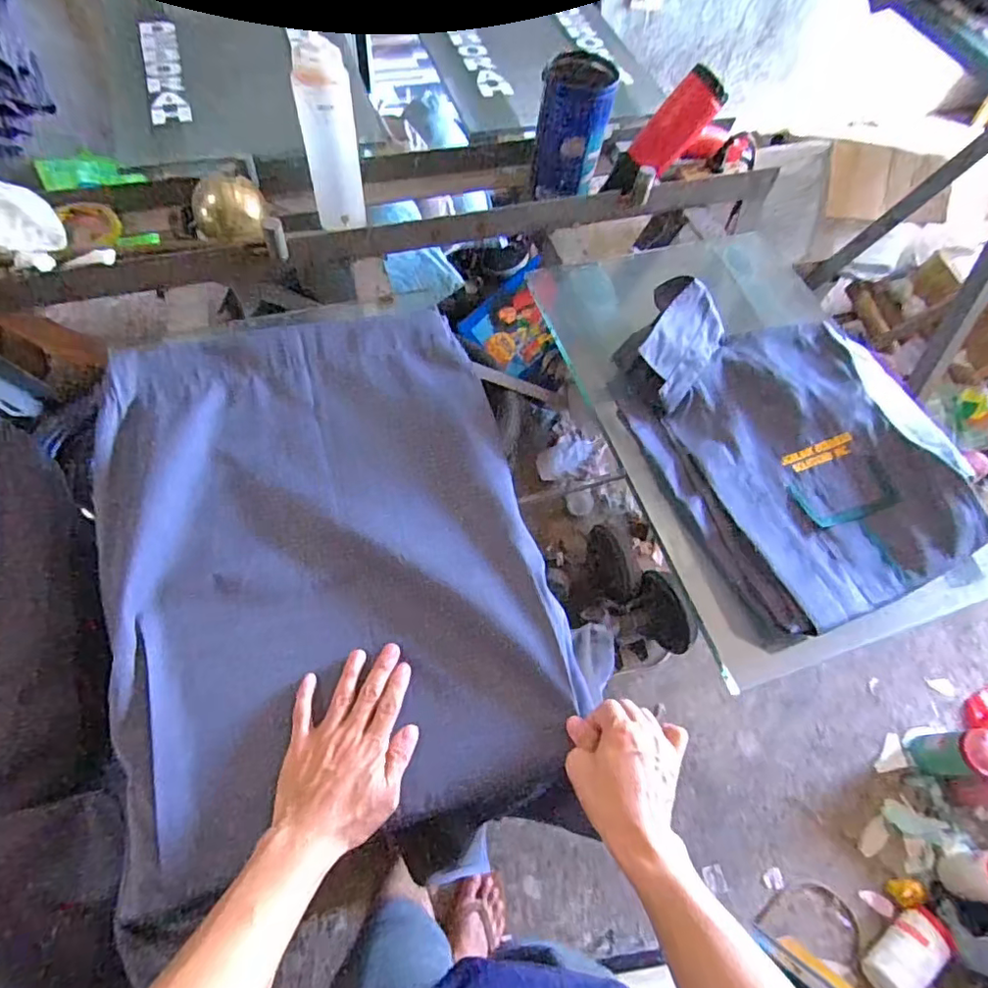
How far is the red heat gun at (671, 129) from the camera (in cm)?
90.7
